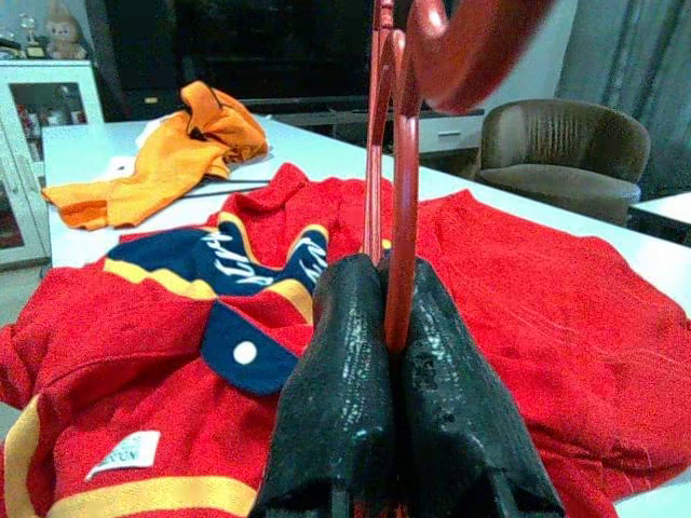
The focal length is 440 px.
Can you tell how far point (519, 225) is from the camera?
=> approx. 609 millimeters
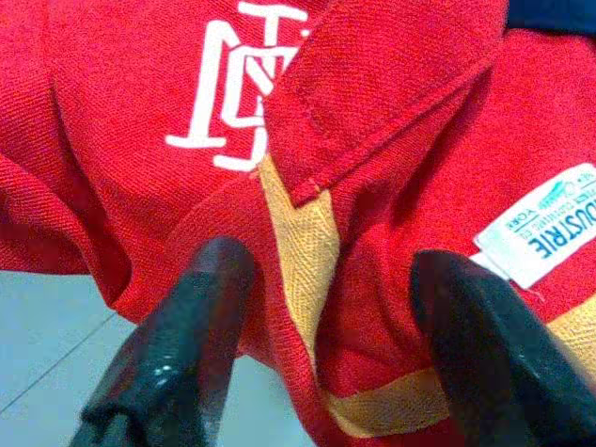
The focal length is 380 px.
Can you tell how far point (281, 34) is from the camera?
=> approx. 149 millimeters
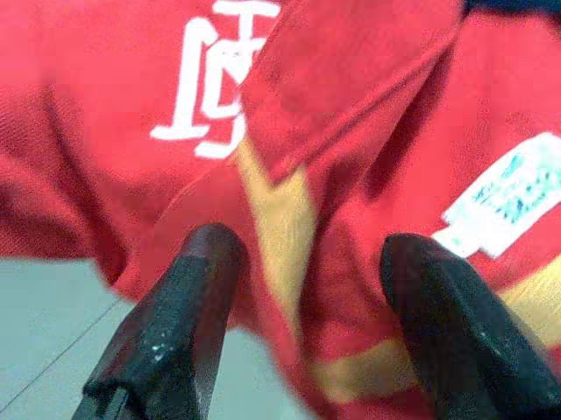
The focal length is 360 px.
Can you tell how far point (68, 113) is from the camera?
=> approx. 130 millimeters
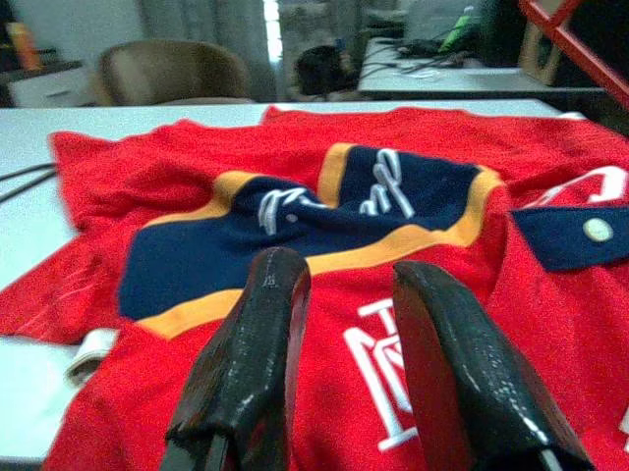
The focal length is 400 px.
Can you tell how far point (370, 430) is from the camera?
=> approx. 178 millimeters
